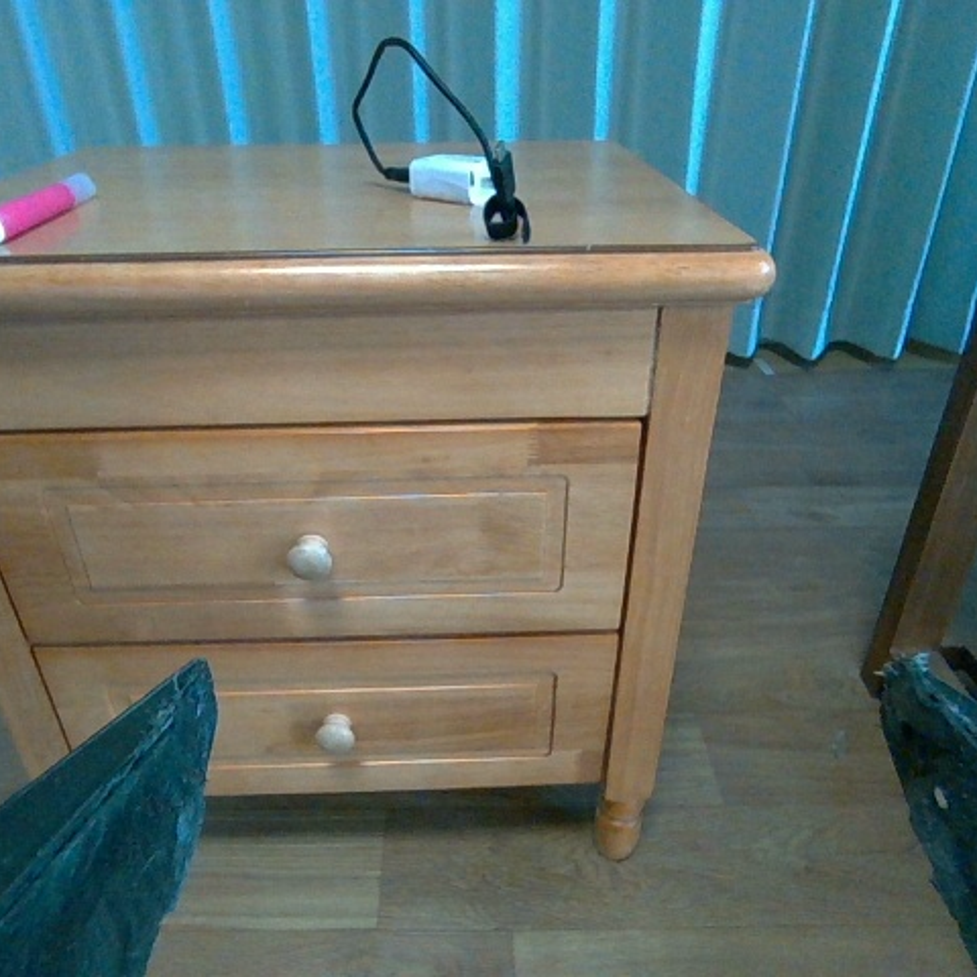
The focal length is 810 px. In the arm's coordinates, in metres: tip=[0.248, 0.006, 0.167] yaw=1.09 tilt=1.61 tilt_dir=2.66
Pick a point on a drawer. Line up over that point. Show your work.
Drawer: pixel (182, 542)
Where the gripper would land: below the image
Error right in the image ≈ -0.179 m
Error up in the image ≈ 0.319 m
Image right, in the arm's axes = (cos(yaw), sin(yaw)) = (cos(1.09), sin(1.09)) = (0.462, 0.887)
Image up, in the arm's axes = (-sin(yaw), cos(yaw)) = (-0.887, 0.462)
Move = error right × image right + error up × image up = -0.179 × (0.462, 0.887) + 0.319 × (-0.887, 0.462) = (-0.366, -0.011) m
New position = tip + move = (0.248, 0.006) + (-0.366, -0.011) = (-0.118, -0.005) m
Distance to move = √((-0.366)² + (-0.011)²) = 0.366 m
Already lined up (within 0.02 m)? 0.366 ≥ 0.02, so no
